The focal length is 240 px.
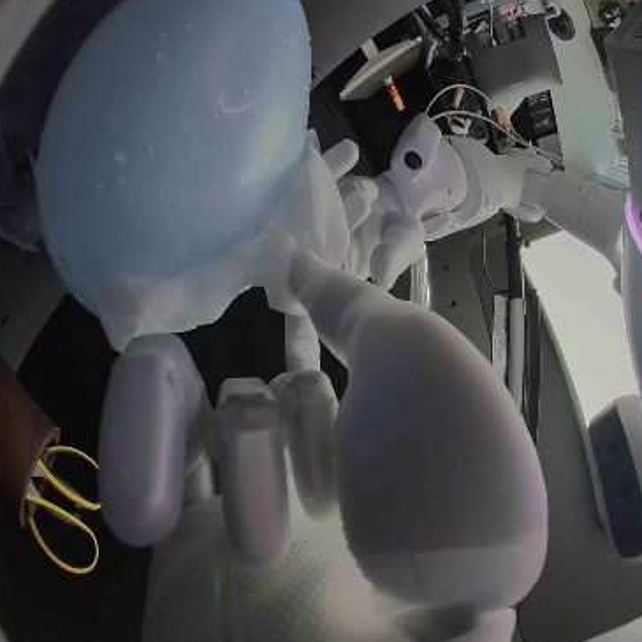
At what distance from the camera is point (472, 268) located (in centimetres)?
207.5

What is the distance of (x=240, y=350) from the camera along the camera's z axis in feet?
2.614

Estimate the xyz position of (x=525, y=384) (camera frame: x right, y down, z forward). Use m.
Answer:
(0.509, 0.114, 0.442)

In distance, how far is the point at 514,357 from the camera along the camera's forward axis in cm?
47.2

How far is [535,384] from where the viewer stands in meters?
0.414

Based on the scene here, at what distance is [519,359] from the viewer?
0.461m

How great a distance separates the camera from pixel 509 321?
51.1 cm

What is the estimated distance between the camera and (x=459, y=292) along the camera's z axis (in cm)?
202.8

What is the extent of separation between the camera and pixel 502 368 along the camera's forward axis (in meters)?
0.488

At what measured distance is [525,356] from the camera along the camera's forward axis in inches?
18.21
